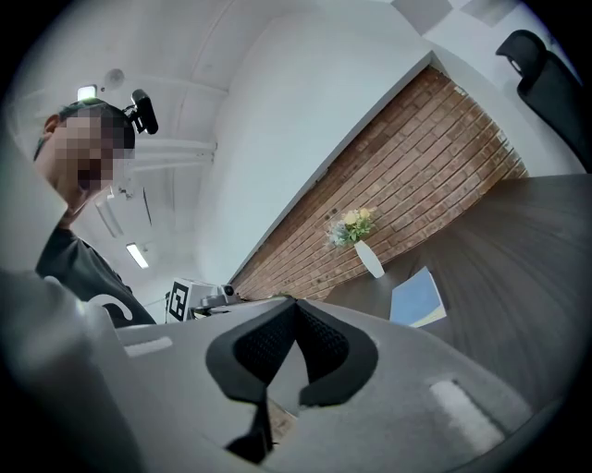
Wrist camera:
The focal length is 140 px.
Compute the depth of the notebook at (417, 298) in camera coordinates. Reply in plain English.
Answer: Roughly 11.9 inches.
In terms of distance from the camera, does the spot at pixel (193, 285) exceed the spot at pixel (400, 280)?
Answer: No.
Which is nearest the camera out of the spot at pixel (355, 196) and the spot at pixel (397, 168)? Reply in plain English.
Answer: The spot at pixel (397, 168) is in front.
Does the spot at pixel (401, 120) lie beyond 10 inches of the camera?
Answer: Yes.
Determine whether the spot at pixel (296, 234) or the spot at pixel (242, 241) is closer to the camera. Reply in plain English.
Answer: The spot at pixel (296, 234), by the look of it.
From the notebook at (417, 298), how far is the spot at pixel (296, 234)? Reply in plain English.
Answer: Looks like 35.3 inches.
